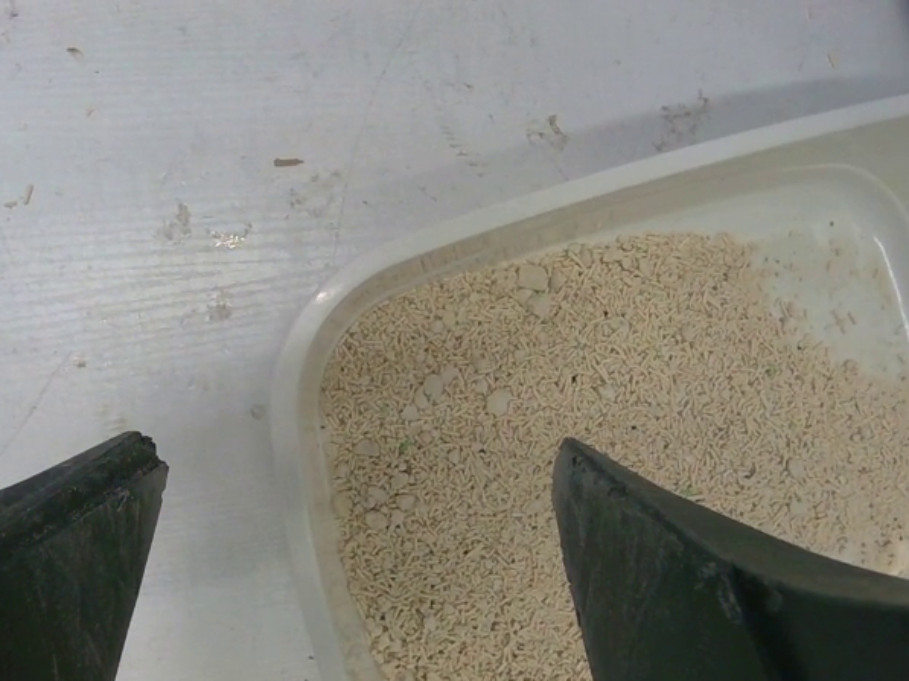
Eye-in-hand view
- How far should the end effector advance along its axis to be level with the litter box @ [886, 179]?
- 19.4 cm
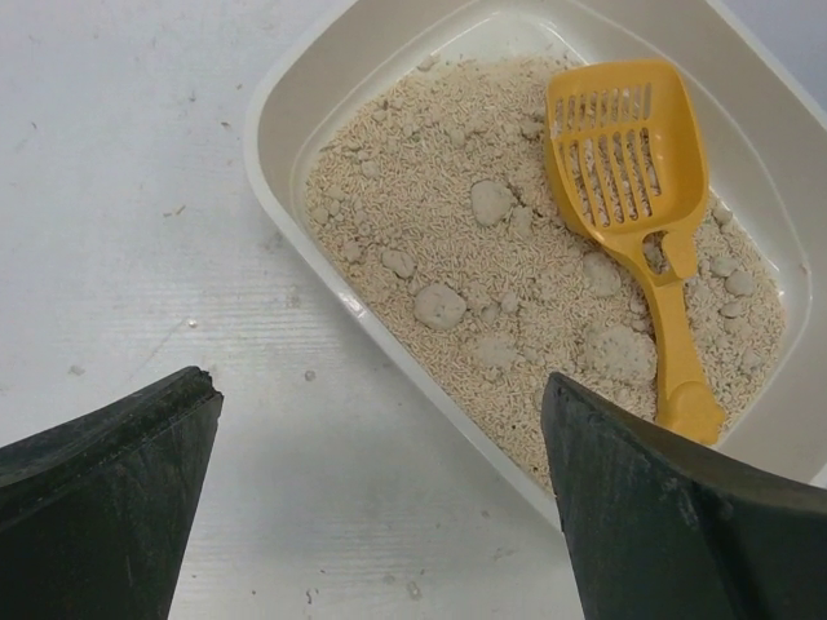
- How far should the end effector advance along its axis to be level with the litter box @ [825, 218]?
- 19.2 cm
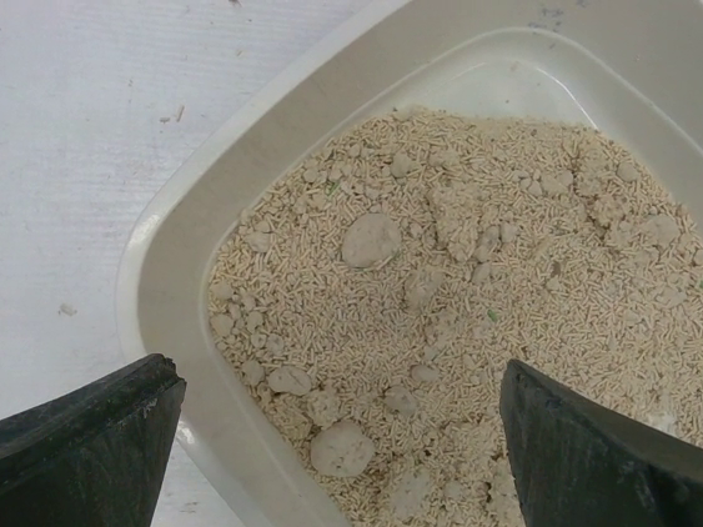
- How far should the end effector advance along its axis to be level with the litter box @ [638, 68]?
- 16.9 cm
